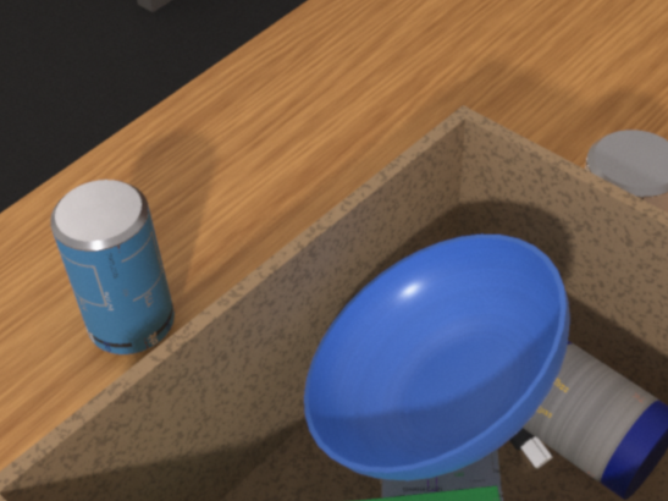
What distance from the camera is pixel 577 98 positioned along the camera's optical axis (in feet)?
3.10

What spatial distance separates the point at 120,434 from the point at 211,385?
0.217 ft

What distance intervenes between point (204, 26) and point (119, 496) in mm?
2111

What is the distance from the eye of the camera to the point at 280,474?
0.69 meters

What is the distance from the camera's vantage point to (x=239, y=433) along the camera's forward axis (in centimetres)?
65.5

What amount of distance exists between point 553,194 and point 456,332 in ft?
0.36

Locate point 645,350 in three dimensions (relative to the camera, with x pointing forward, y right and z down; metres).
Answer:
(0.679, 0.202, 0.065)

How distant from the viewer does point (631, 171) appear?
703 mm

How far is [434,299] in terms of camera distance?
2.082 ft

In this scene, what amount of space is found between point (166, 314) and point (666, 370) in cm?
35.0

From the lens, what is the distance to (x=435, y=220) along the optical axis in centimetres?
71.4

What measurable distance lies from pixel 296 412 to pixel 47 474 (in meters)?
0.21

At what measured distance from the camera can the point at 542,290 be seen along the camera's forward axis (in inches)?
22.81

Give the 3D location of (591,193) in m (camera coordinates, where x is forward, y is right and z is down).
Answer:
(0.630, 0.155, -0.034)

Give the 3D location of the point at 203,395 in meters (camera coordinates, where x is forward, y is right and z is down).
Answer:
(0.599, -0.075, 0.083)

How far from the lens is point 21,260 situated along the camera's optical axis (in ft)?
2.75

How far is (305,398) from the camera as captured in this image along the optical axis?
23.46 inches

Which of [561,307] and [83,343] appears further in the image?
[83,343]

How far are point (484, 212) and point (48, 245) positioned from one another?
36.1 centimetres
